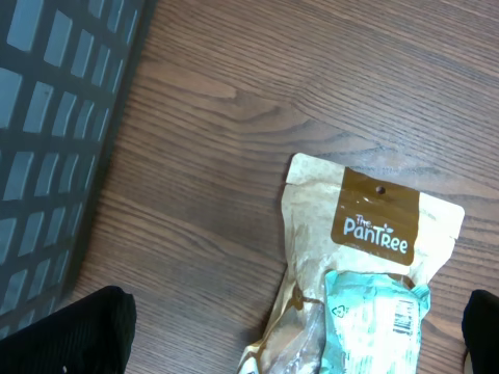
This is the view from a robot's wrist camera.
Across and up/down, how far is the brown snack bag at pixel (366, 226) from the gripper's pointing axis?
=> 5.7 cm right, 6.8 cm down
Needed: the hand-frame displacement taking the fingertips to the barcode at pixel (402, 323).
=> 7.8 cm right, 11.7 cm down, 9.9 cm forward
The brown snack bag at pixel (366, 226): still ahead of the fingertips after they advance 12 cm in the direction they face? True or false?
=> true
